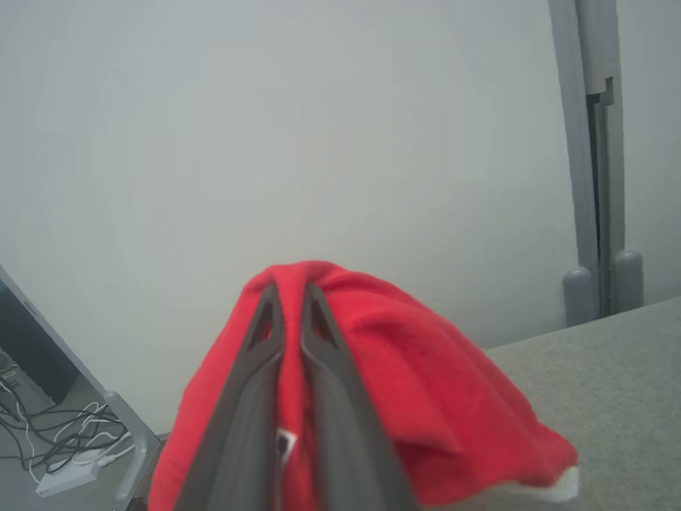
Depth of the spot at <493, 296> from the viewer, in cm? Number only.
61.3
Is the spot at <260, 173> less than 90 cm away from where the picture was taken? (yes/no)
Yes
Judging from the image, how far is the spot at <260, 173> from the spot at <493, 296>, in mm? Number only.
423
